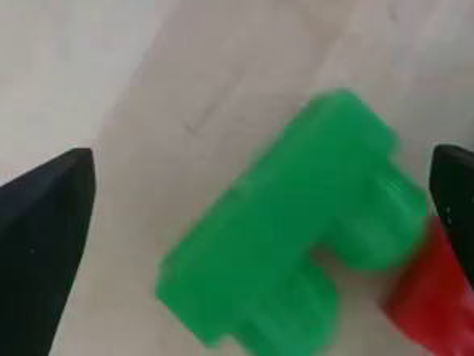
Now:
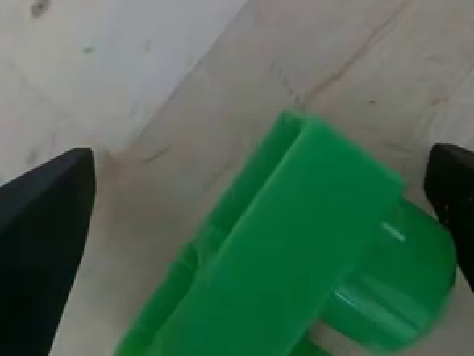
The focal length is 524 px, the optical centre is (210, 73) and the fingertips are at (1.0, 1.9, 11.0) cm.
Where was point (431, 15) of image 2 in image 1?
[277, 53]
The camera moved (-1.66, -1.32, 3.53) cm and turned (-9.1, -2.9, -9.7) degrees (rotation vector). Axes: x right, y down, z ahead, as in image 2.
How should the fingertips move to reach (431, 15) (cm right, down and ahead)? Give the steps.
Match in image 1: (277, 53)
Lens distortion: small
Without the rotation = (277, 53) rotated by (9.1, 2.9, 9.7) degrees = (315, -17)
Parallax in x = 315 − 431 = -116 px
Pixels from centre = 315 − 210 = 105 px
Depth = (focal length × move right − pixels from centre × move ahead) ÷ parallax = (524 × (-1.66) − 105 × 3.53) ÷ (-116) = (-869.84 − 370.65) ÷ (-116) = -1240.49 ÷ (-116) = 10.7 cm
Right of the camera = (x − centre x) × depth ÷ focal length = (431 − 210) × 10.7 ÷ 524 = 4.5 cm
Down from the camera = (y − centre y) × depth ÷ focal length = (15 − 73) × 10.7 ÷ 524 = -1.2 cm
Offset = (right, down, depth) − fingertips = (4.5, -1.2, 10.7) − (1.0, 1.9, 11.0) = (3.5, -3.1, -0.3) cm
Would the fingertips close on that exact spot? no
